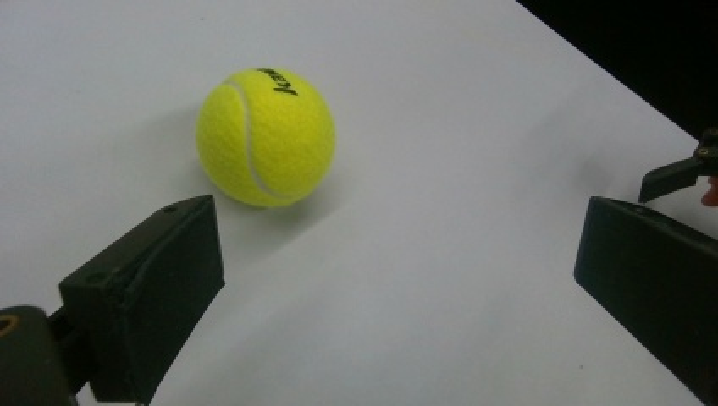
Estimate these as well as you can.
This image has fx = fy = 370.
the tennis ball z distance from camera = 6 inches
